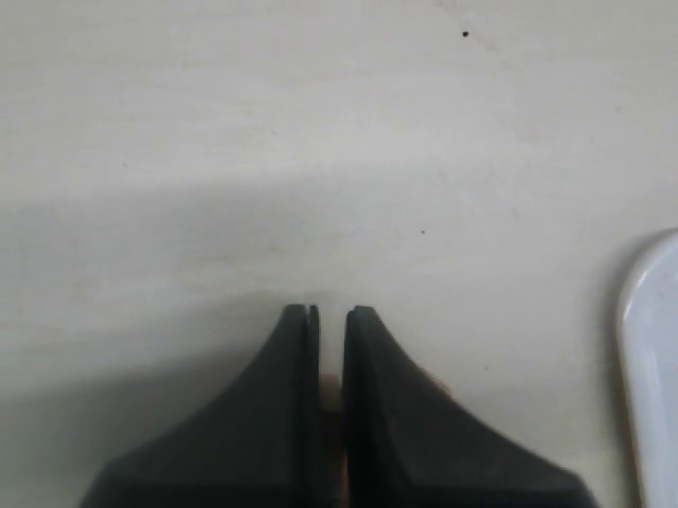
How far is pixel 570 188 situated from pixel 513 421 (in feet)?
0.257

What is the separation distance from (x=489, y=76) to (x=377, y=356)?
0.383 feet

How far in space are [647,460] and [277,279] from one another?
0.133 m

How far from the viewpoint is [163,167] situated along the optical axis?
0.155 meters

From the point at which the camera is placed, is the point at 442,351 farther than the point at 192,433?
Yes

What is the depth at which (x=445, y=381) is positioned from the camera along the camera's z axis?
165 mm

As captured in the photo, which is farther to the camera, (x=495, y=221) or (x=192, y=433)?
(x=495, y=221)

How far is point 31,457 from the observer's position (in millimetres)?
147

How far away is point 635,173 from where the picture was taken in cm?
17.8

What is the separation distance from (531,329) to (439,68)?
90 mm

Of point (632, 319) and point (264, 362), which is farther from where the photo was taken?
point (632, 319)

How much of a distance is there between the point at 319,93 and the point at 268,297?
65mm

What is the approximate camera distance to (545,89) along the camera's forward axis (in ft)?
0.574

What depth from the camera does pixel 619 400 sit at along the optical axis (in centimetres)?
17.3

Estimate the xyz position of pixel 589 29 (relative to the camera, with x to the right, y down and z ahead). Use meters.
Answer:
(0.085, -0.068, 0.178)

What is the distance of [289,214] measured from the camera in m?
0.160

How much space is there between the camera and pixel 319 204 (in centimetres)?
16.2

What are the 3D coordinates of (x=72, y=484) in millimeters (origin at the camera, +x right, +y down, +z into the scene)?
(-74, 71, 148)

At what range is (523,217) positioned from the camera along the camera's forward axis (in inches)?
6.75

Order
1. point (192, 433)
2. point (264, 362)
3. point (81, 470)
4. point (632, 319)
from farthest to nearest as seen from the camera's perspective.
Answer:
point (632, 319)
point (81, 470)
point (264, 362)
point (192, 433)

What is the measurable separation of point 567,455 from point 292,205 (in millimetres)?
120

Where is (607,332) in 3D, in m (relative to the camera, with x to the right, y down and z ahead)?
(0.089, 0.034, 0.174)

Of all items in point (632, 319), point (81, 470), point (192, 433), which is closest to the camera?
point (192, 433)
